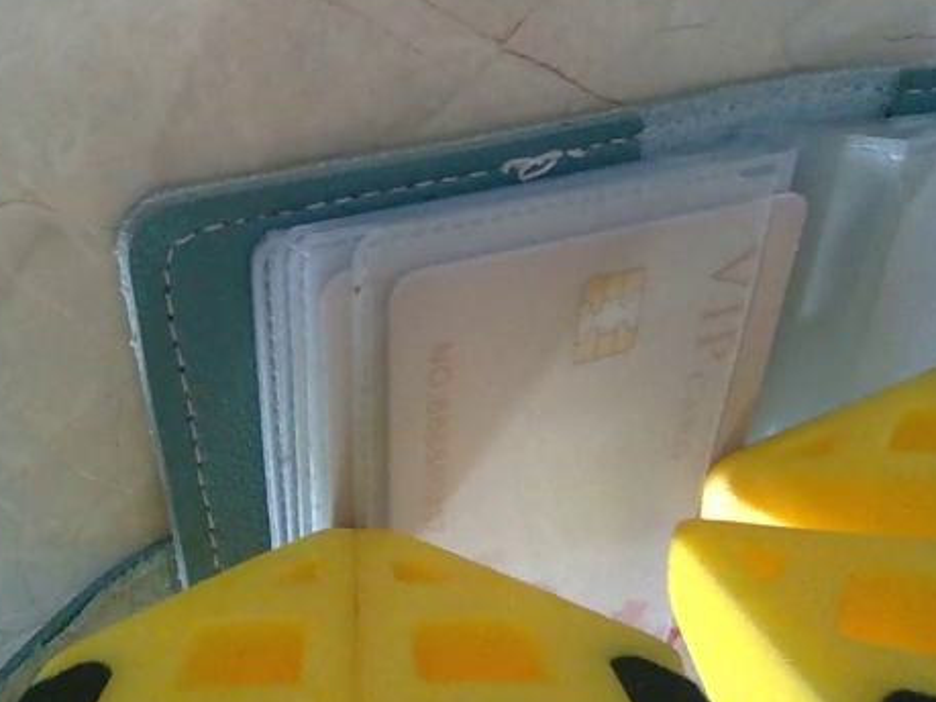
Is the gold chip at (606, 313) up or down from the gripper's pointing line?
Up

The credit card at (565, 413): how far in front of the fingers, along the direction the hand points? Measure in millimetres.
Around 10 millimetres

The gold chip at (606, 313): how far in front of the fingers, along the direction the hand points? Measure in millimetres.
Around 11 millimetres

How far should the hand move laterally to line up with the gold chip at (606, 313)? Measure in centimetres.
Right by 2.8 centimetres

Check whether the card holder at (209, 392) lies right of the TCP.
No

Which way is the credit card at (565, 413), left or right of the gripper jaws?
Right

